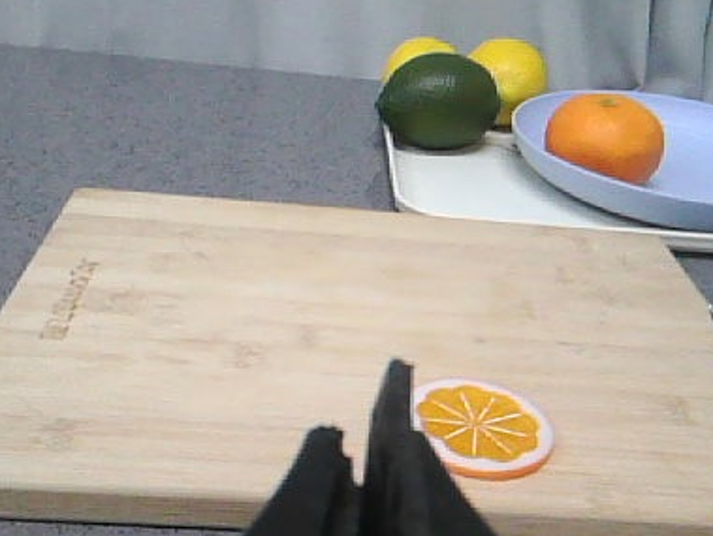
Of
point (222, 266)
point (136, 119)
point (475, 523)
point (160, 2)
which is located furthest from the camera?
point (160, 2)

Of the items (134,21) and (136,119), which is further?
(134,21)

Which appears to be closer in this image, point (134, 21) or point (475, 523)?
point (475, 523)

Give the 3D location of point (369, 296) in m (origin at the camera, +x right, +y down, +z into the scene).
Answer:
(0.006, 0.013, 0.434)

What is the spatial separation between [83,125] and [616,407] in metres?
0.430

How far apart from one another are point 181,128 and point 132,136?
39mm

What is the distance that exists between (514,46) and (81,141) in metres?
0.325

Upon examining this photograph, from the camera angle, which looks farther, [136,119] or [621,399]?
[136,119]

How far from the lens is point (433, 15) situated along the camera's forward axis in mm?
800

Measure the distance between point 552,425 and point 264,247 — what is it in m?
0.181

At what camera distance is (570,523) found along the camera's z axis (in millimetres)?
316

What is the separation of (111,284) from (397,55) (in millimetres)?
361

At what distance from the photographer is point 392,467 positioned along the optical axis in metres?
0.110

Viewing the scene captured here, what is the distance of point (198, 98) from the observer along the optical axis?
72.5 centimetres

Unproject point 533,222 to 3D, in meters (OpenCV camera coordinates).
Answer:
(0.109, -0.028, 0.564)

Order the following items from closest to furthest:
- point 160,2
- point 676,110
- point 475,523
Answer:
point 475,523 < point 676,110 < point 160,2

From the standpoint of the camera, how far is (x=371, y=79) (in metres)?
0.822

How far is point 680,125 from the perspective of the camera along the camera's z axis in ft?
2.363

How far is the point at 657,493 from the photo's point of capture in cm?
32.7

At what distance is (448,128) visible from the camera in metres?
0.636

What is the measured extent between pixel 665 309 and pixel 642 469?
0.131 meters

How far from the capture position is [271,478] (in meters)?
0.316

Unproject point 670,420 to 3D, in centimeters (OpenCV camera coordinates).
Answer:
(12.6, 6.1, 36.8)
